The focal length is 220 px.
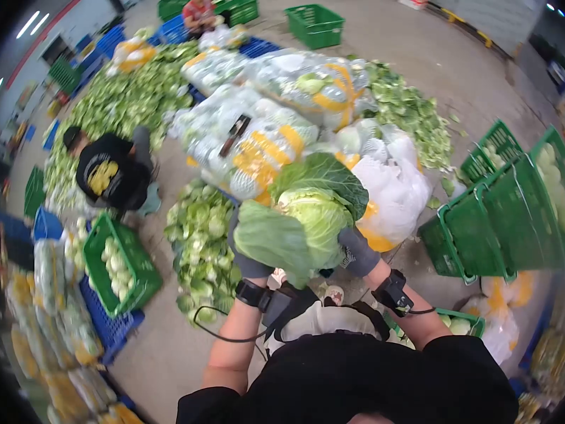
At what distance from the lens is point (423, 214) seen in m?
1.347

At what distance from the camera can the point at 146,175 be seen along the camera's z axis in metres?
1.297

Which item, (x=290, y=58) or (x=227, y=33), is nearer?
(x=290, y=58)

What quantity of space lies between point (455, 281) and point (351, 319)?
1384mm

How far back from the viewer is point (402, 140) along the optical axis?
3.109 ft

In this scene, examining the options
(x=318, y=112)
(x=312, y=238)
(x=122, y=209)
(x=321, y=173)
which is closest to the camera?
(x=312, y=238)

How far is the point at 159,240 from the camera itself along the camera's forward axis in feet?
4.905

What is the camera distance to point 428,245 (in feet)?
3.964

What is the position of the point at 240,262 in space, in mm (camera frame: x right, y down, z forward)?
(-65, 77, 322)

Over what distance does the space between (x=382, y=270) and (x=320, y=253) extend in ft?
0.445

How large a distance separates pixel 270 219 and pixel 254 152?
61.9cm

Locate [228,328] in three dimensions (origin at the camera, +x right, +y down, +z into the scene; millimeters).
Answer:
(-94, 197, 323)

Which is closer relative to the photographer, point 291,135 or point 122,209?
point 291,135

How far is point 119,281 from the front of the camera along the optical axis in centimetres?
123.2

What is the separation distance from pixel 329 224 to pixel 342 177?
87mm

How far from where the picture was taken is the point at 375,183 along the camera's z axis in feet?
2.530

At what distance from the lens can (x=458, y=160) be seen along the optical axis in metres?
1.450

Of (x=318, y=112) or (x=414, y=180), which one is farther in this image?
(x=318, y=112)

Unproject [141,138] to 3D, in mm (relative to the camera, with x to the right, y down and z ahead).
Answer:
(-1023, -522, 1262)

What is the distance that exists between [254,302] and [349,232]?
0.184 m

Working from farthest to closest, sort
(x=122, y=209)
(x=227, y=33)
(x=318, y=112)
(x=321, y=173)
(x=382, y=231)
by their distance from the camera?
1. (x=227, y=33)
2. (x=122, y=209)
3. (x=318, y=112)
4. (x=382, y=231)
5. (x=321, y=173)

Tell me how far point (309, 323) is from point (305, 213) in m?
0.268

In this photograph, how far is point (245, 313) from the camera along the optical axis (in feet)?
1.045
